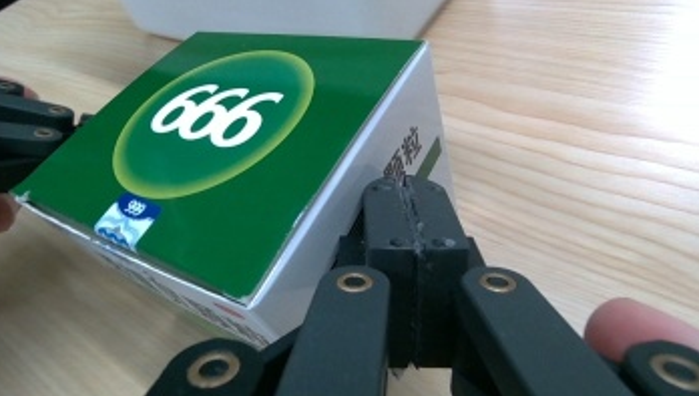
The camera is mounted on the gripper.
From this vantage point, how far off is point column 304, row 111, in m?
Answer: 0.093 m
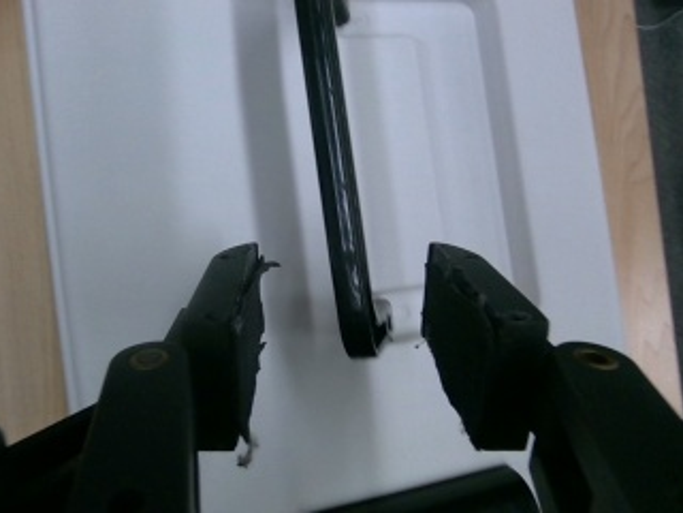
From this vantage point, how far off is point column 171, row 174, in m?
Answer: 0.124 m
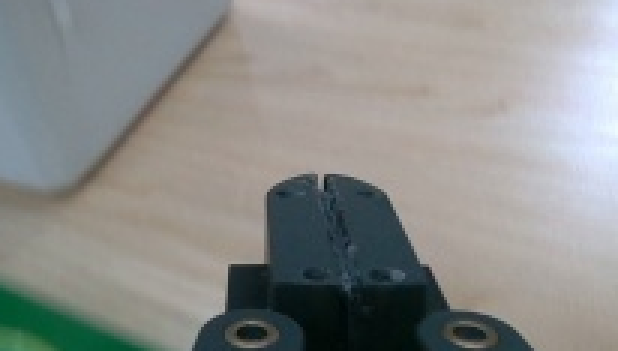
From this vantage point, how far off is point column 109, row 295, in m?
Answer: 0.221 m
